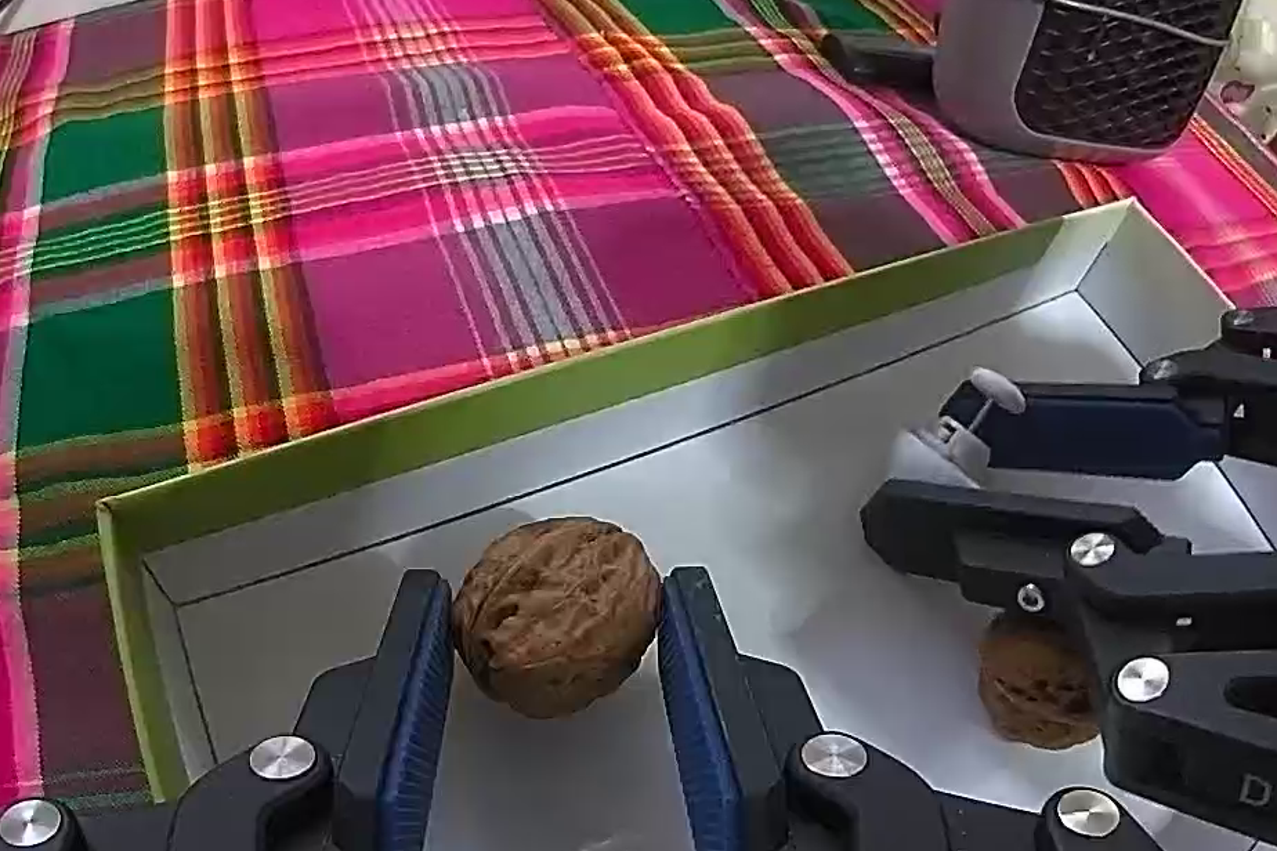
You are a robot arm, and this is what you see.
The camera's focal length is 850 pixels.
- Does the width of the walnut at (556, 608) exceed 39 millimetres?
- no
- Report the depth value at the walnut at (556, 608). [millimeters] Answer in a sentence.
- The estimated depth of the walnut at (556, 608) from the camera is 108 millimetres.
